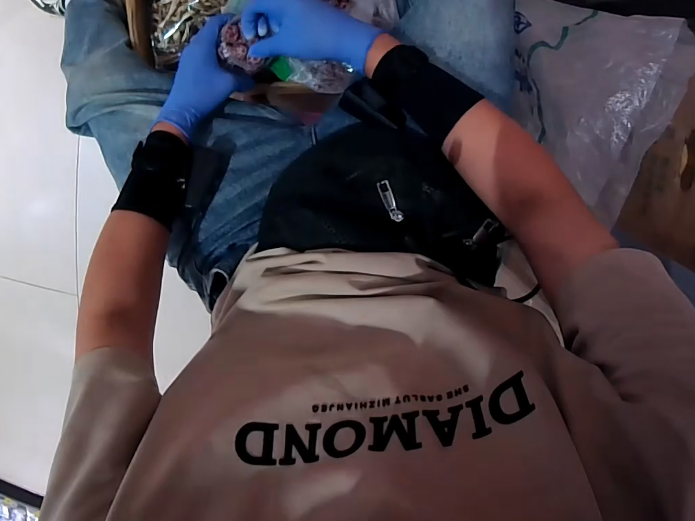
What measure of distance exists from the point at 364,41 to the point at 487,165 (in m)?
0.172

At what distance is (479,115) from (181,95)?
0.334m

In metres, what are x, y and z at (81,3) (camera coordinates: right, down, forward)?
(-0.522, -0.522, 0.612)

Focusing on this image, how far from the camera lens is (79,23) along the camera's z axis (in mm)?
580

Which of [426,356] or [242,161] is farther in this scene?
[242,161]

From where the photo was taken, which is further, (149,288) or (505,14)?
(505,14)

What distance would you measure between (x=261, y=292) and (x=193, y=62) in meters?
0.299

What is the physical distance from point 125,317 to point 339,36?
0.347 meters

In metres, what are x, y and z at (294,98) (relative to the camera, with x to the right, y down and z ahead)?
(-0.113, -0.367, 0.906)

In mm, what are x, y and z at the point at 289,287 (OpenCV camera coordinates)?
(-50, 23, 365)

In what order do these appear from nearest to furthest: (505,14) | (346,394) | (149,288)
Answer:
(346,394)
(149,288)
(505,14)

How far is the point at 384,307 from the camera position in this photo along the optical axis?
334 millimetres

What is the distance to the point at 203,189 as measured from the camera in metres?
0.443

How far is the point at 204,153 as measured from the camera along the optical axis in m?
0.454

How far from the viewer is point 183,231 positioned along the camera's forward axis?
45.9 centimetres

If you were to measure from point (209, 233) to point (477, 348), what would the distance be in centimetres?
32.1

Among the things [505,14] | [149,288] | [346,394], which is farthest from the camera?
[505,14]

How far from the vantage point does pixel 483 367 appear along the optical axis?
0.836ft

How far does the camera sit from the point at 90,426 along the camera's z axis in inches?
9.67

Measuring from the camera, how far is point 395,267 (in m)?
0.352

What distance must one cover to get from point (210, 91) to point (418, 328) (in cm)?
36.0

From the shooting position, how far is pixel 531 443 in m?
0.194
